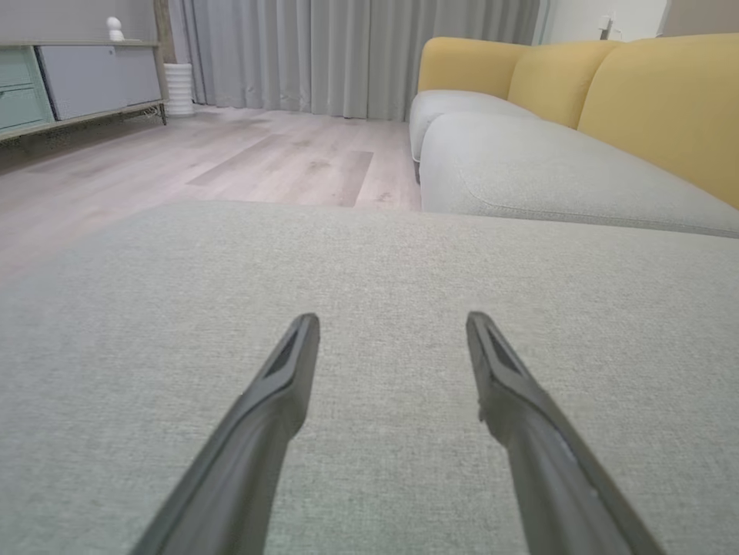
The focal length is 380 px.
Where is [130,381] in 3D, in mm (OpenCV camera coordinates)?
(-126, 55, 201)

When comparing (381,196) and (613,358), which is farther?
(381,196)

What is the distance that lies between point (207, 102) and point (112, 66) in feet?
5.100

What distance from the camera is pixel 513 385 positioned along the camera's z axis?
0.252ft

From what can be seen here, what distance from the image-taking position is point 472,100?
1947mm

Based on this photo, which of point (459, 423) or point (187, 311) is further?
point (187, 311)

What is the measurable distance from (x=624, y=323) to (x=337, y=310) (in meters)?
0.197

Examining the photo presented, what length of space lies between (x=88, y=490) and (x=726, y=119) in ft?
3.900

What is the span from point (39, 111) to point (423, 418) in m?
2.331

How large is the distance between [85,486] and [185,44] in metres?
4.079

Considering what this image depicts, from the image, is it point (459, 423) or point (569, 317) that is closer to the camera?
point (459, 423)

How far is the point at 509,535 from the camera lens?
0.141 metres

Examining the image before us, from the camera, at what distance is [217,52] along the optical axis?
3.418 metres

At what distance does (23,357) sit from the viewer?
21.7cm

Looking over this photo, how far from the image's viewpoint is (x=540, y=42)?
295.6cm

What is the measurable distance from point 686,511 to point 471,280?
0.599ft

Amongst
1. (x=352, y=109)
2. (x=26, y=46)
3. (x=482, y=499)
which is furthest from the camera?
(x=352, y=109)

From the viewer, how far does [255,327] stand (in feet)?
0.781

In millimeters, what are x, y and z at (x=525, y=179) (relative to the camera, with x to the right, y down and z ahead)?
(283, -178, 676)

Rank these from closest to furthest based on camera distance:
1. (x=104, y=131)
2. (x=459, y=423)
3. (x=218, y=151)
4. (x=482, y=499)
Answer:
(x=482, y=499)
(x=459, y=423)
(x=218, y=151)
(x=104, y=131)

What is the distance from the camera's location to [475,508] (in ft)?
0.489

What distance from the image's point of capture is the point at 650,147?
40.59 inches

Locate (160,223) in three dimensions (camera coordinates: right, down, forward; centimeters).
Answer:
(-21.3, -5.4, 39.5)
